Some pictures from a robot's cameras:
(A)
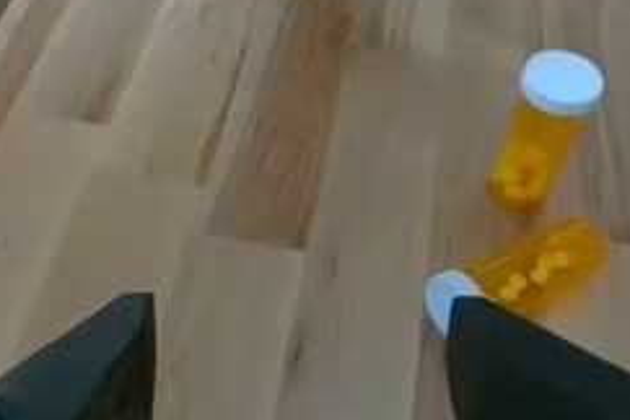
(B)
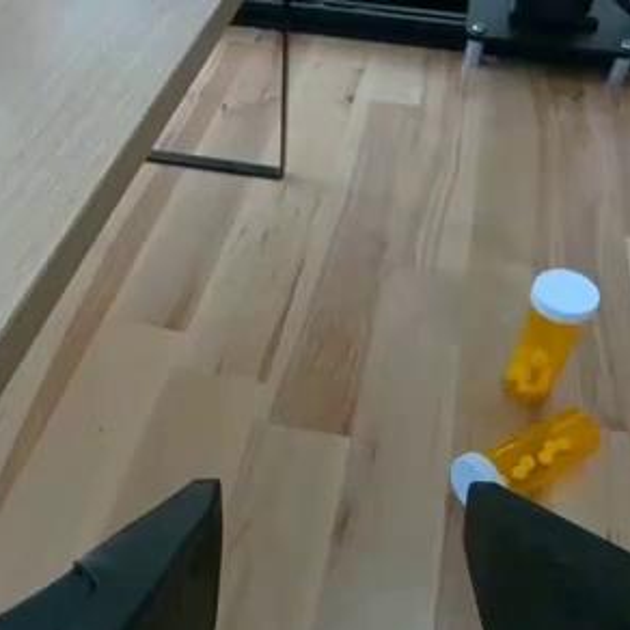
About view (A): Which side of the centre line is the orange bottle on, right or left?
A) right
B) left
A
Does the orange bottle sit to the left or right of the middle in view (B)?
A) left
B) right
B
